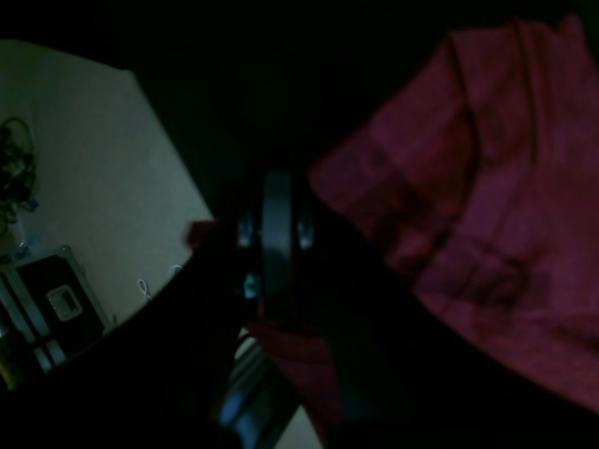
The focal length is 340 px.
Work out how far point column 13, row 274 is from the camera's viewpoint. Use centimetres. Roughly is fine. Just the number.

175

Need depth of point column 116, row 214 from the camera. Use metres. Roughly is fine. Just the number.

1.60

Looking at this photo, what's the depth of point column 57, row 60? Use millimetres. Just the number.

1503

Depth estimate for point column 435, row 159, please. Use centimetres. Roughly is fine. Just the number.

16

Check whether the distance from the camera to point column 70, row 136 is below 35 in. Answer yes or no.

No

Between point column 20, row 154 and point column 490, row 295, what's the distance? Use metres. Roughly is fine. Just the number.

2.37

